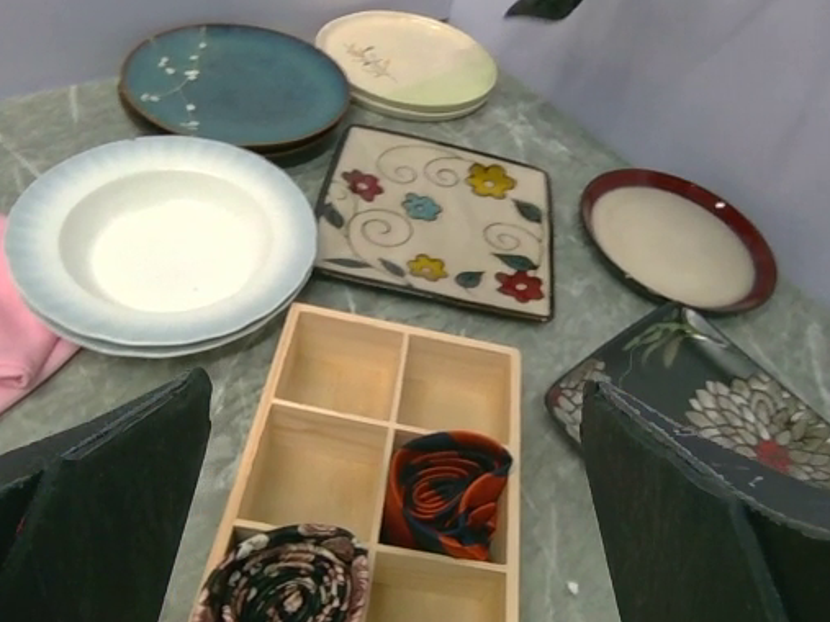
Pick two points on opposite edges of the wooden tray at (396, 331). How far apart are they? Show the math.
Actual span ≈ 16.3 cm
Opposite edges: (226, 504), (519, 504)
Span in the image = 519 − 226 = 293 px
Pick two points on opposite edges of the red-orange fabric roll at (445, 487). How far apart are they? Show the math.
Actual span ≈ 6.8 cm
Opposite edges: (433, 552), (457, 431)
Span in the image = √((457 − 433)² + (552 − 431)²) = 123 px
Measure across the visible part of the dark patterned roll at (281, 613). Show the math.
Actual span ≈ 7.7 cm
Opposite edges: (193, 613), (364, 613)
Span in the image = 364 − 193 = 171 px
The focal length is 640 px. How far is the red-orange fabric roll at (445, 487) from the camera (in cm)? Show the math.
Distance from the camera = focal length × actual span / span in the image = 640 × 6.8 / 123 = 35.4 cm
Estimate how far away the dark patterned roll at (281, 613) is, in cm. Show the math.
Distance from the camera = focal length × actual span / span in the image = 640 × 7.7 / 171 = 28.8 cm
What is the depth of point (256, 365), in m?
0.458
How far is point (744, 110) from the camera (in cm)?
64.6
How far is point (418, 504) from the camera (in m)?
0.371
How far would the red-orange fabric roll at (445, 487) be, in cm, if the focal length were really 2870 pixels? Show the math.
Distance from the camera = focal length × actual span / span in the image = 2870 × 6.8 / 123 = 158.7 cm
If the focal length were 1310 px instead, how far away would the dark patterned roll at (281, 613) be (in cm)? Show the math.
Distance from the camera = focal length × actual span / span in the image = 1310 × 7.7 / 171 = 59.0 cm
